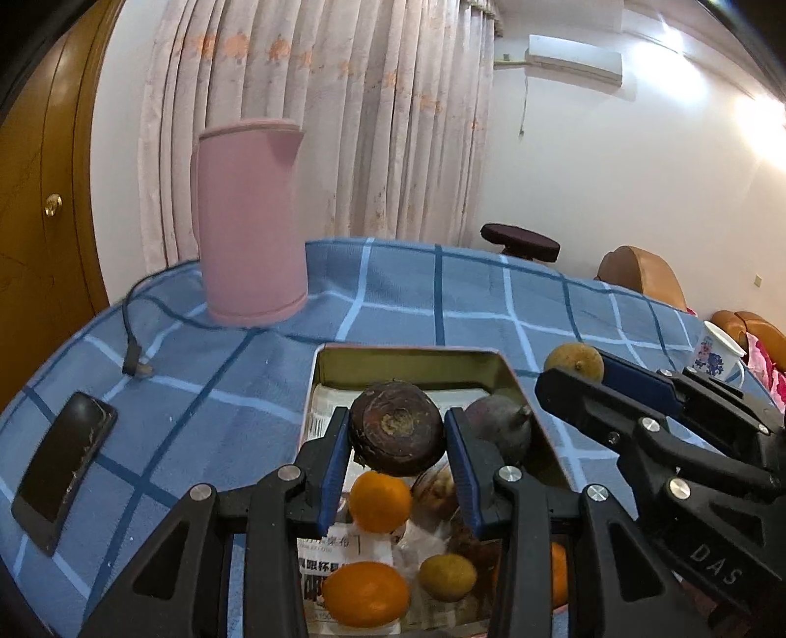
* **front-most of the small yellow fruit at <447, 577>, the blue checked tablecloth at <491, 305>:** the small yellow fruit
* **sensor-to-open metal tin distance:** 0.24 m
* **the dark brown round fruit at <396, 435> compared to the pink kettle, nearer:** the dark brown round fruit
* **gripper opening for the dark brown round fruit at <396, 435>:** 0.03 m
